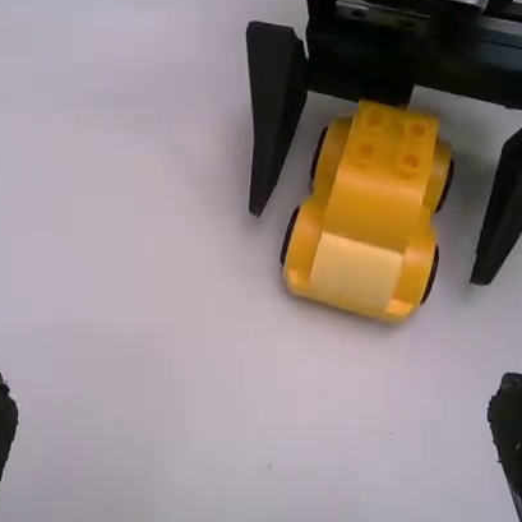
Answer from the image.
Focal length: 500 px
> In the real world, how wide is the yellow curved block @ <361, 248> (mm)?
49
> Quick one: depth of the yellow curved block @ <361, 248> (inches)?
7.5
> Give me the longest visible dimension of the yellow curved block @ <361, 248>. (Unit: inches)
3.2
